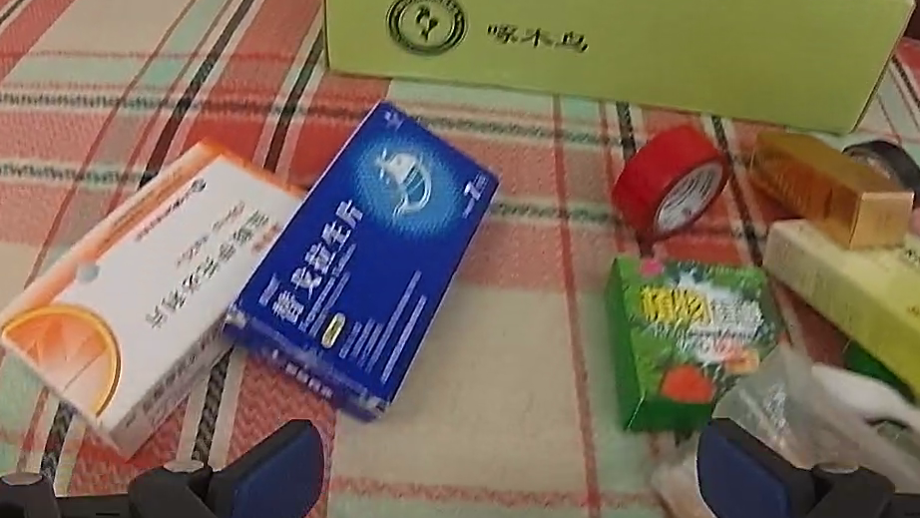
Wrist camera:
Is a small cleared corner of the counter enough for the green box at x=610, y=13 if it's enough for the blue medicine box at x=338, y=305?
Answer:
no
If a short strip of tape had to go all the way around its width, which is it more likely to reach around, the blue medicine box at x=338, y=305 or the green box at x=610, y=13?
Answer:
the blue medicine box
